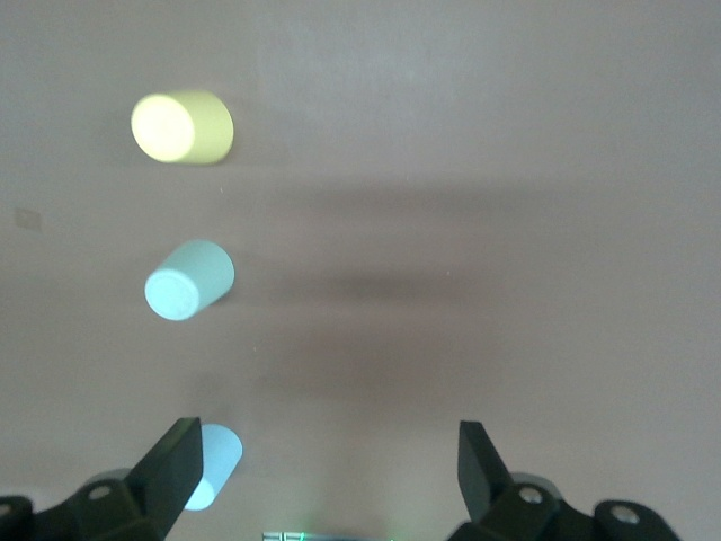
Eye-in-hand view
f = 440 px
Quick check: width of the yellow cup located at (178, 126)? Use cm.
Around 6.6 cm, I'd say.

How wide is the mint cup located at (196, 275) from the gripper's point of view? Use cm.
Around 6.4 cm, I'd say.

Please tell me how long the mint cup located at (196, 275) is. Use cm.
Maybe 10.2 cm.

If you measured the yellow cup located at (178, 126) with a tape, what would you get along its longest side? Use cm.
I'd say 9.9 cm.

